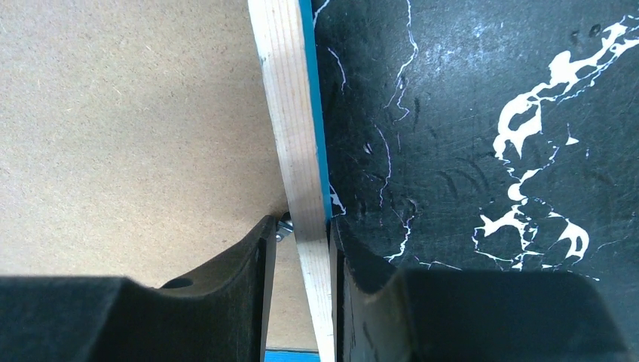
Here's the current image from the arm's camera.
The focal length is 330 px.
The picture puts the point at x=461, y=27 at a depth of 10.4 cm.
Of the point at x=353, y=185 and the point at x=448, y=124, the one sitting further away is the point at x=353, y=185.
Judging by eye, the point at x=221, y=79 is 11.4 cm from the camera.
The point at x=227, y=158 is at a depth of 13.5 cm.
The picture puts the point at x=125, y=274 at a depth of 19.2 cm.
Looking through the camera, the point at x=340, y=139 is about 13.4 cm away.
